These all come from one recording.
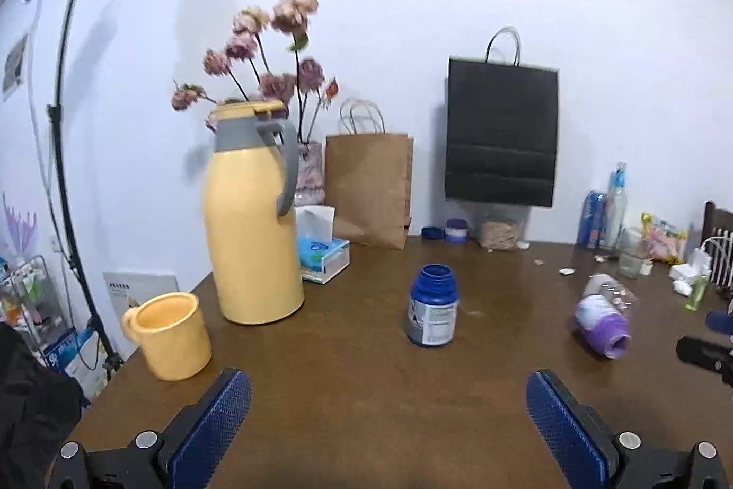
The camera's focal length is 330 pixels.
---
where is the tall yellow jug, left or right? Left.
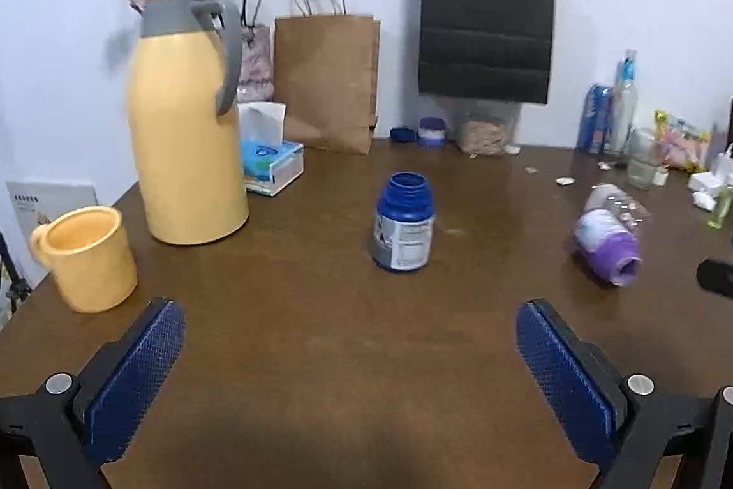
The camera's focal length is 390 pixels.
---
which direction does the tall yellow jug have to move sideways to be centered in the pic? Right.
